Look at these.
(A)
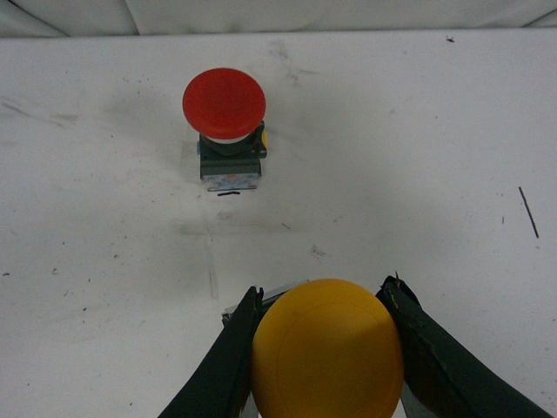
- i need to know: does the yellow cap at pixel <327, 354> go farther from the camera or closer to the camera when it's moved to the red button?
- Farther.
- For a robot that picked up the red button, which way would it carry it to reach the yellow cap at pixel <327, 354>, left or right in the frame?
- Right.
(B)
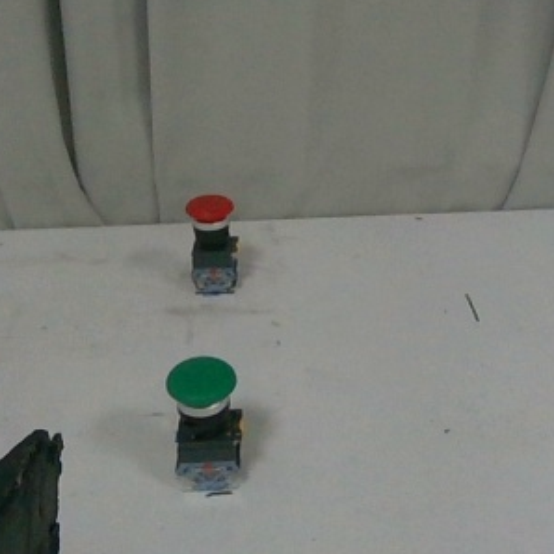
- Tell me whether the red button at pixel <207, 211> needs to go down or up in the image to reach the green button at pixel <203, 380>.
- Down.
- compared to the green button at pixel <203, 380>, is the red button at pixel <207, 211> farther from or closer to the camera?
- Farther.
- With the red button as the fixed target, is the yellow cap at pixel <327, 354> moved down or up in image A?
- Up.
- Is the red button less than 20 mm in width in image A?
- No.
